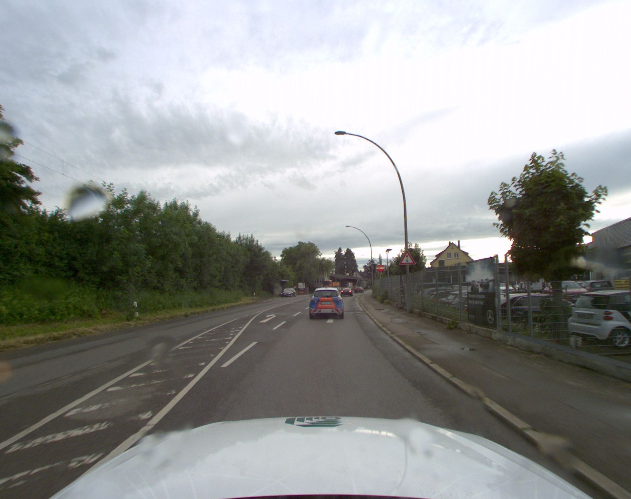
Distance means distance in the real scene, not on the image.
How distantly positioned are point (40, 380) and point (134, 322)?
10314 mm

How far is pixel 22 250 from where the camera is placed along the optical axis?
12.8 metres

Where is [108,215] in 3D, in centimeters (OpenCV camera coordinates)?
(-1046, -164, 1717)

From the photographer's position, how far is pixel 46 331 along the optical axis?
37.1 feet

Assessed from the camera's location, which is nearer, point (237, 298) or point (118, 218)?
point (118, 218)

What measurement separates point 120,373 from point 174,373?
108cm

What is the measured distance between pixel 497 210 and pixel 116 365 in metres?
11.4

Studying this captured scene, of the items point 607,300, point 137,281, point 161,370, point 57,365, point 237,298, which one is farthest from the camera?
point 237,298

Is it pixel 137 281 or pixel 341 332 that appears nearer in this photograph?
pixel 341 332

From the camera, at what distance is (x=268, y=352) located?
7.90 m

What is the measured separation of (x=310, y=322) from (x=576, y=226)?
9.67 metres

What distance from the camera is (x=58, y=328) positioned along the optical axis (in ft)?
39.3

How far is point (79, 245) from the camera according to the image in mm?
17403

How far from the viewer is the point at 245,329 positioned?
12.5 m

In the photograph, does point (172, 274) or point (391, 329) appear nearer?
point (391, 329)

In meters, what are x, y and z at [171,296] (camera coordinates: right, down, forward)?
(-9.83, 3.18, 22.61)

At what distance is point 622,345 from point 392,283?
1700cm

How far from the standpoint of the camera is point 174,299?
22358 mm

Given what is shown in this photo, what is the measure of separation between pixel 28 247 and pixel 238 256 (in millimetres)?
28031

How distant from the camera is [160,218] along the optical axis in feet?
73.7

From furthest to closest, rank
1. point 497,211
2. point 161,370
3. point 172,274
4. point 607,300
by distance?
point 172,274 → point 497,211 → point 607,300 → point 161,370

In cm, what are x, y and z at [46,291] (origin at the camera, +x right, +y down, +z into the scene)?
(-1111, 170, 1363)

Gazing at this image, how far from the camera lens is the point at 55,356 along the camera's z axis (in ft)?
25.7
